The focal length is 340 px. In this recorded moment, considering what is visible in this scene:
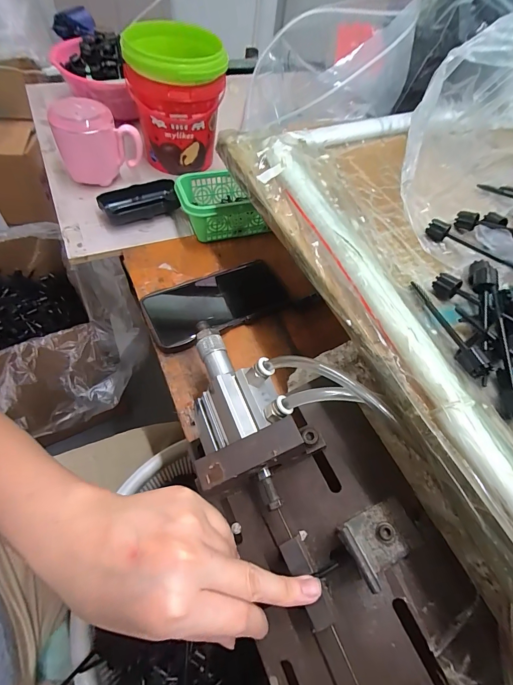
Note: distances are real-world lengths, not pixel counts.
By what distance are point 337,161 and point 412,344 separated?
235mm

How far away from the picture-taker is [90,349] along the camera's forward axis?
676 millimetres

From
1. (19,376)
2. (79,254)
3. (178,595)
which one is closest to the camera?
(178,595)

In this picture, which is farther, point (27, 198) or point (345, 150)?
point (27, 198)

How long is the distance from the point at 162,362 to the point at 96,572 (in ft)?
0.692

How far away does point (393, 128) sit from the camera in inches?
15.40

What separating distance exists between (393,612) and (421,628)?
0.018 meters

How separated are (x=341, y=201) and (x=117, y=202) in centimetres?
32.2

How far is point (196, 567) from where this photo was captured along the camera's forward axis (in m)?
0.169

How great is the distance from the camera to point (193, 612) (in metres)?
0.161

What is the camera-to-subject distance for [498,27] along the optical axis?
0.278m

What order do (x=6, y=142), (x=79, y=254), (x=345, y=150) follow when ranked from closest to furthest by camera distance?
1. (x=345, y=150)
2. (x=79, y=254)
3. (x=6, y=142)

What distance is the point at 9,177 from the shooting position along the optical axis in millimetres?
1308

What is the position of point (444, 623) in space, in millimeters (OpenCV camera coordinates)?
(120, 180, 221)

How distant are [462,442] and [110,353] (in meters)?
0.683

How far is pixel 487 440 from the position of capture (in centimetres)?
18.5

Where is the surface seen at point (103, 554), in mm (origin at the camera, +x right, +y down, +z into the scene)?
(-79, 109, 175)

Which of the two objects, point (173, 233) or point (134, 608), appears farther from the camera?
point (173, 233)

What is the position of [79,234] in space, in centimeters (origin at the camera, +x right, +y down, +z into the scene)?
(-23.3, -14.3, 44.8)

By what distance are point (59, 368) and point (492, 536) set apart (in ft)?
2.379

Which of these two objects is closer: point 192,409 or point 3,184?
point 192,409

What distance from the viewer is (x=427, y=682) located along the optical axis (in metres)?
0.211

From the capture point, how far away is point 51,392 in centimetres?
70.4
